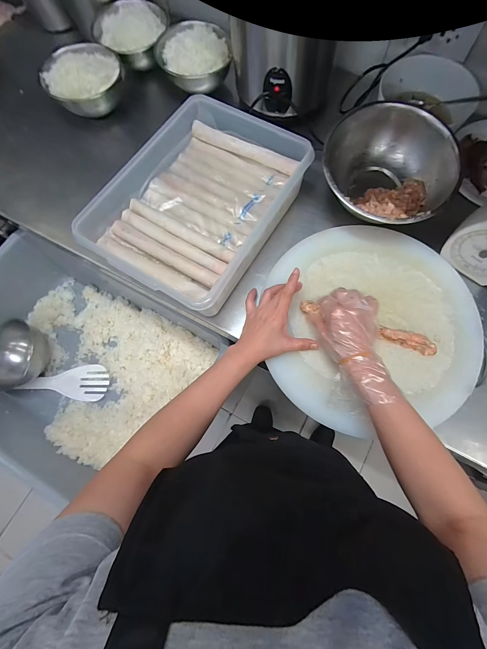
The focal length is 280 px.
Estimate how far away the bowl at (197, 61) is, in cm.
61.4
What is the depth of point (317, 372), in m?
0.442
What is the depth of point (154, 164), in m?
0.446
